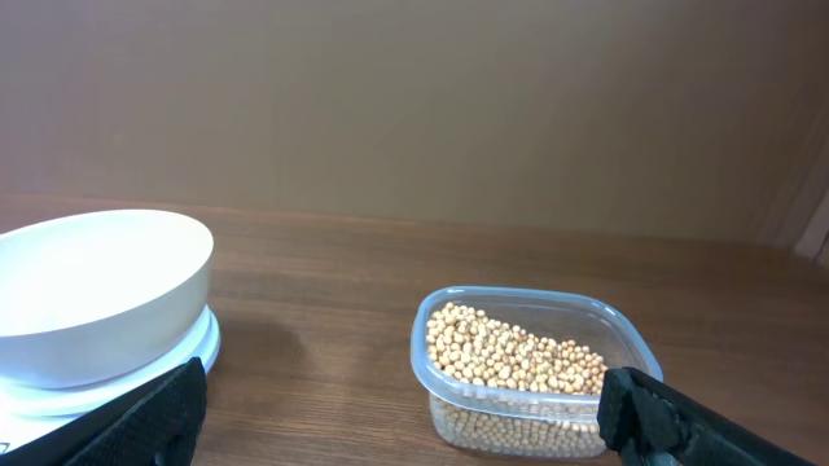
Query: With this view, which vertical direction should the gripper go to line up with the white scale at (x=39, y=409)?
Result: Down
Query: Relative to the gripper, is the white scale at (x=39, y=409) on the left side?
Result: Yes
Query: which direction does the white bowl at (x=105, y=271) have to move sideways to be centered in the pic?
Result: Right
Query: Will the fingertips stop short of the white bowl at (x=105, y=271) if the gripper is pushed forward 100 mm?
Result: Yes
